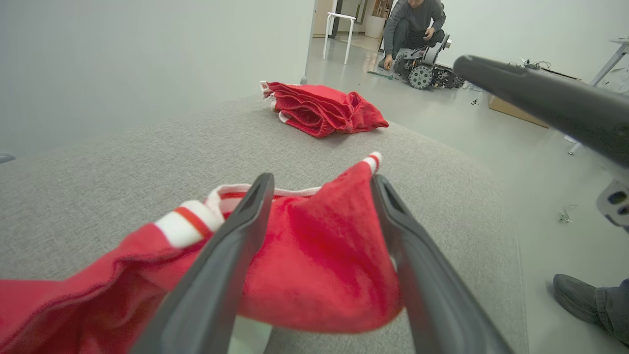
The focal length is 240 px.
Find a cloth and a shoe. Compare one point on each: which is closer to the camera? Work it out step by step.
Cloth: pixel (317, 109), depth ≈ 32.5 cm
Shoe: pixel (573, 291), depth ≈ 69.6 cm
Compare the depths: 32.5 < 69.6
Answer: cloth
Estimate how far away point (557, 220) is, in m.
1.056
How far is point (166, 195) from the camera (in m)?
0.204
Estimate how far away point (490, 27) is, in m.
2.448
